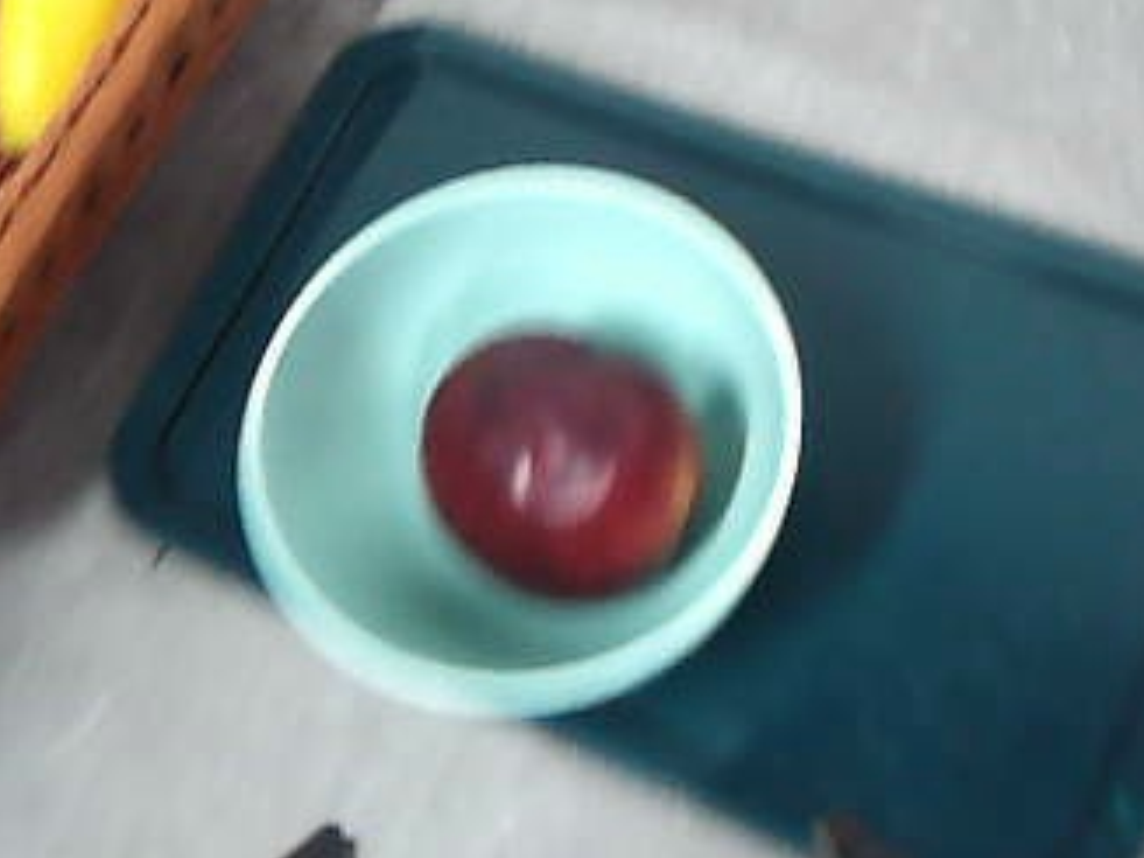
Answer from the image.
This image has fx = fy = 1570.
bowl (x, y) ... (344,481)
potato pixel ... not in view
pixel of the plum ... (561,460)
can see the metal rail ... false
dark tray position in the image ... (1075,569)
